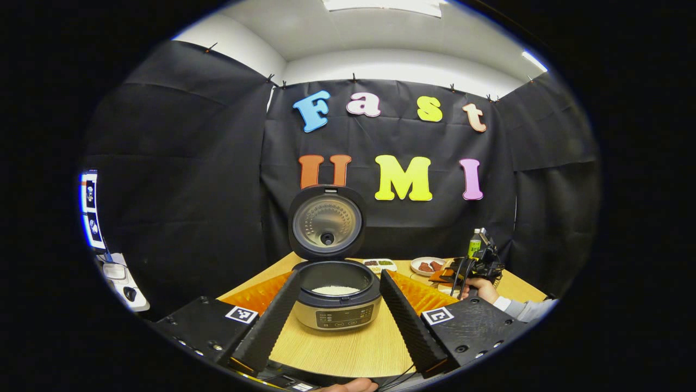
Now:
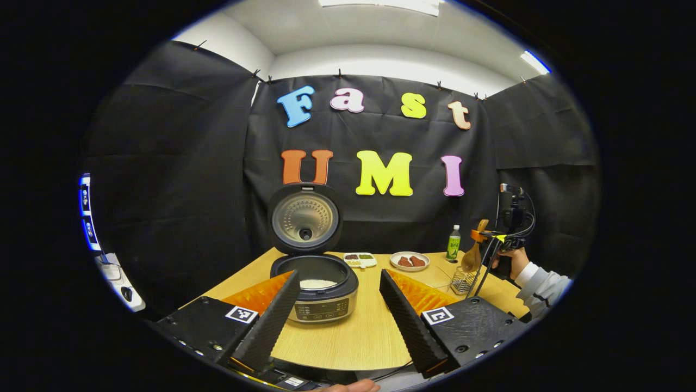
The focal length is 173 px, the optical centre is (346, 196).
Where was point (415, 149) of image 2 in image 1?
[433, 153]
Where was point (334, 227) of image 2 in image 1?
[357, 231]
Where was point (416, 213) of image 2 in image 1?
[437, 217]
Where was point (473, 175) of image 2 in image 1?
[491, 178]
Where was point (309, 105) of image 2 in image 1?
[325, 110]
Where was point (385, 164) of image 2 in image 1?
[404, 169]
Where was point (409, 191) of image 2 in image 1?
[428, 196]
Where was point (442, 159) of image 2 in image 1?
[461, 162]
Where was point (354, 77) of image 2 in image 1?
[369, 81]
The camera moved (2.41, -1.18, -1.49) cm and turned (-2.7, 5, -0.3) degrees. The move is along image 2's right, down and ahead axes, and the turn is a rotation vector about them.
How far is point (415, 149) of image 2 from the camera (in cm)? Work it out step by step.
Same point in image 1: (433, 153)
Lens distortion: too large to triangulate
Estimated depth ≈ 95.6 cm
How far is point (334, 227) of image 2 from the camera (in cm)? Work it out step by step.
Same point in image 1: (357, 231)
Lens distortion: small
Without the rotation = (357, 231) rotated by (2.7, -5, 0.3) degrees = (342, 223)
Disparity in x = 342 - 334 = 8 px, too small to triangulate
Estimated depth ≈ 51.5 cm
